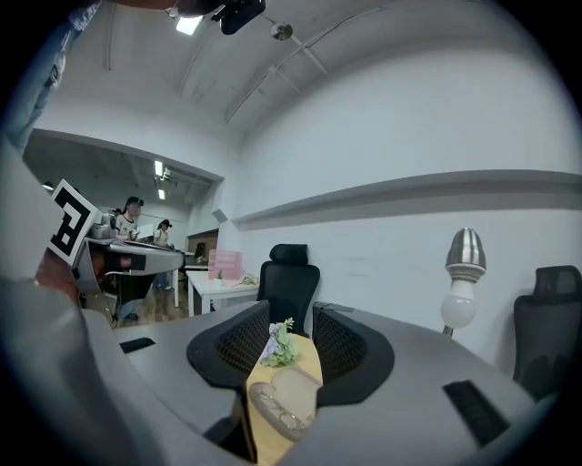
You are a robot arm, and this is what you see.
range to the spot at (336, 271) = 87.4 centimetres.
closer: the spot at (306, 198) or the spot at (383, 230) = The spot at (383, 230).
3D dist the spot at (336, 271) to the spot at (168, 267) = 88.1 centimetres.
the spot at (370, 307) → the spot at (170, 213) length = 659.3 centimetres.
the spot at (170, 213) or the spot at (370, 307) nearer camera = The spot at (370, 307).
